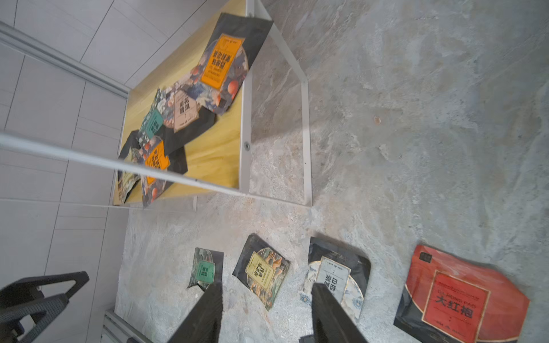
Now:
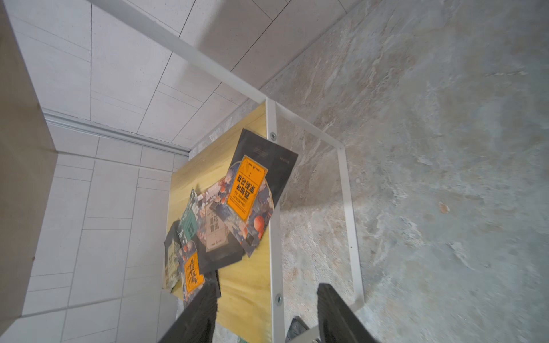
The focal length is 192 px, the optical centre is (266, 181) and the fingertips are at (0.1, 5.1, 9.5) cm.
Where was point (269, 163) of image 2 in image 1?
[247, 33]
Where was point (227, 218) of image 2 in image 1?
[199, 95]
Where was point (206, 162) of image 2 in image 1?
[177, 62]
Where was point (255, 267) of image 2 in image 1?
[226, 126]
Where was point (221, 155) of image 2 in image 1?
[194, 49]
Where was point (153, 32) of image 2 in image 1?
out of view
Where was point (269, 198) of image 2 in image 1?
[244, 62]
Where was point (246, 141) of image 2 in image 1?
[224, 21]
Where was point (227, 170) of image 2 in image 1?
[200, 57]
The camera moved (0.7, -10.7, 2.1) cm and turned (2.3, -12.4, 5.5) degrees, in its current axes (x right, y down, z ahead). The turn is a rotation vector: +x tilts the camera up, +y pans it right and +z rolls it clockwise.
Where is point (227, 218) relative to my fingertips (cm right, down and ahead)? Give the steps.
Same point in image 1: (199, 95)
Lens distortion: small, but non-square pixels can throw off triangulation
Estimated depth ≈ 20.4 cm
Right of the camera ≈ -4.1 cm
Down from the camera ≈ 3.7 cm
Offset = (right, down, depth) - fingertips = (-4.1, 3.7, 20.4) - (0.1, 5.1, 9.5) = (-4.2, -1.4, 10.9) cm
Between the fingers? no
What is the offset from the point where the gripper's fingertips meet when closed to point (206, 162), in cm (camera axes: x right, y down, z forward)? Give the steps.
Same point in image 1: (177, 62)
Lens distortion: small, but non-square pixels can throw off triangulation
Estimated depth ≈ 27.5 cm
Right of the camera ≈ -8.5 cm
Down from the camera ≈ -2.5 cm
Offset = (right, down, depth) - fingertips = (-8.5, -2.5, 27.5) - (0.1, 5.1, 9.5) = (-8.6, -7.6, 18.0) cm
Between the fingers? no
